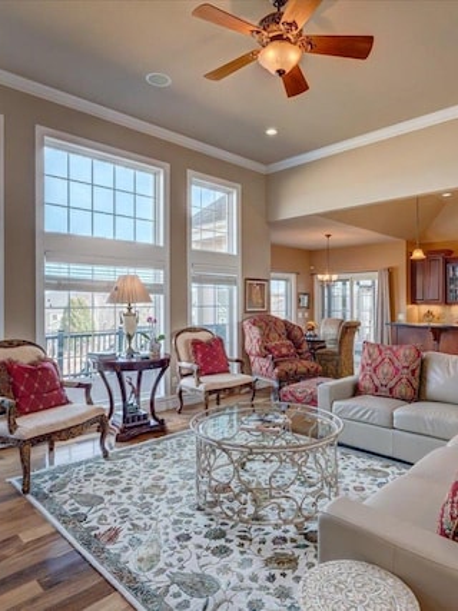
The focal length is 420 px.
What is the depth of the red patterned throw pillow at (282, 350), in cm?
560.4
